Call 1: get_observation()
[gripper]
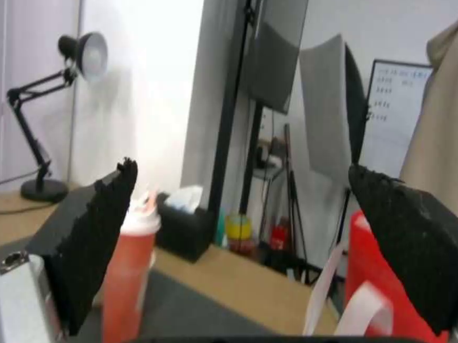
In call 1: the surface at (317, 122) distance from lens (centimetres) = 180.3
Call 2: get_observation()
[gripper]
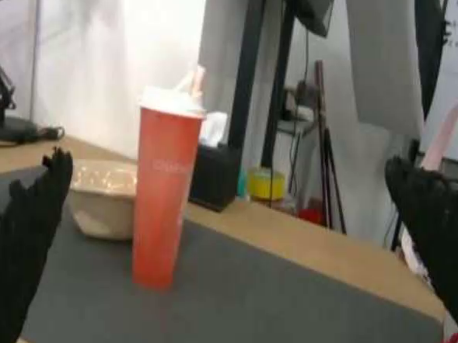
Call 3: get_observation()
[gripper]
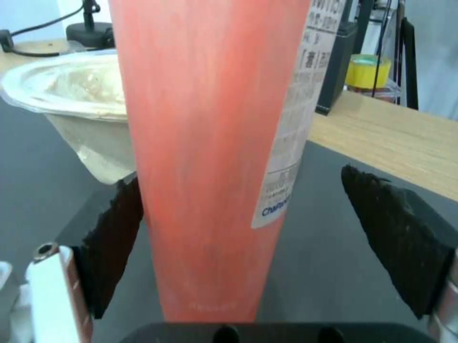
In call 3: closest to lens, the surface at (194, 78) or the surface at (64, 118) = surface at (194, 78)
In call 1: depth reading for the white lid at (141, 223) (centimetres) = 39.4
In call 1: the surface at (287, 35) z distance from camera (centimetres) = 114.0
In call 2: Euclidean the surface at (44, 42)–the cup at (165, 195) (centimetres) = 85.7
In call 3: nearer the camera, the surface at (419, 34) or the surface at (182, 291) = surface at (182, 291)
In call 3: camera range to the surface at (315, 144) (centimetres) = 30.7
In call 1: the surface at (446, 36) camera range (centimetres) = 94.0
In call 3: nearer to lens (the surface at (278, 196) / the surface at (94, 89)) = surface at (278, 196)
